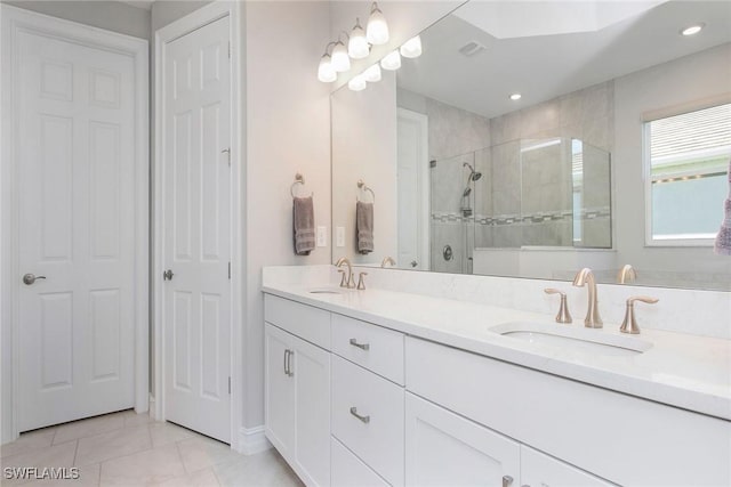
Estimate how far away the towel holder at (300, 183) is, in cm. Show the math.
Edges: (300, 173), (300, 197)
True size ≈ 14.0 cm
Size in pixels = 197 - 173 = 24 px
Focal length ≈ 380 px
Distance = focal length * true size / size in pixels = 380 * 14.0 / 24 = 221.7 cm
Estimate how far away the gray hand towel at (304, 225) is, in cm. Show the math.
Edges: (302, 197), (305, 255)
True size ≈ 32.8 cm
Size in pixels = sqrt((305 - 302)^2 + (255 - 197)^2) = 58 px
Distance = focal length * true size / size in pixels = 380 * 32.8 / 58 = 214.9 cm
